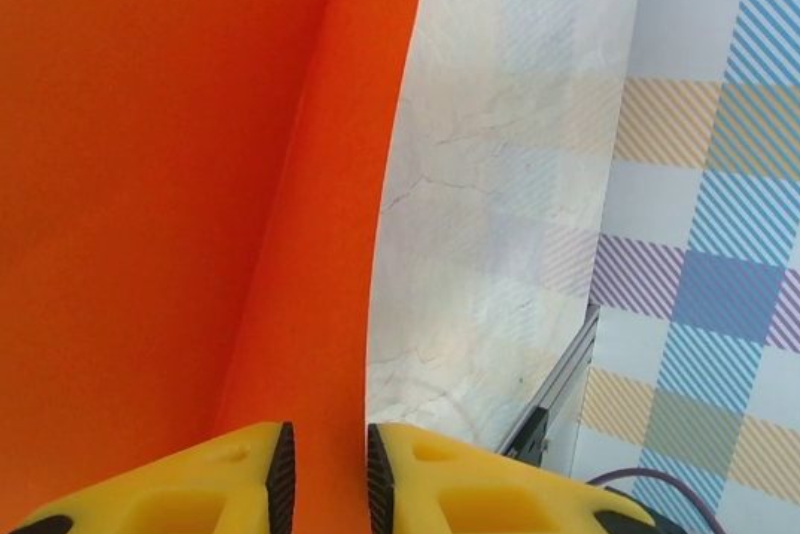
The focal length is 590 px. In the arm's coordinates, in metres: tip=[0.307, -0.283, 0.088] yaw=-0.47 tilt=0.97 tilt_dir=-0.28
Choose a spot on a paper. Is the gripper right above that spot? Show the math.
Paper: pixel (127, 199)
Going straight down, the gripper lands at: (76, 336)
Error right in the picture ≈ 0.016 m
Error up in the picture ≈ 0.028 m
Picture right, in the arm's axes = (cos(yaw), sin(yaw)) = (cos(-0.47), sin(-0.47)) = (0.892, -0.453)
Picture up, in the arm's axes = (-sin(yaw), cos(yaw)) = (0.453, 0.892)
Move = error right × picture right + error up × picture up = 0.016 × (0.892, -0.453) + 0.028 × (0.453, 0.892) = (0.027, 0.018) m
Target = tip + move = (0.307, -0.283) + (0.027, 0.018) = (0.334, -0.265) m
Length of the move = √(0.027² + 0.018²) = 0.032 m
Lined up (within 0.02 m)? 0.032 ≥ 0.02, so no
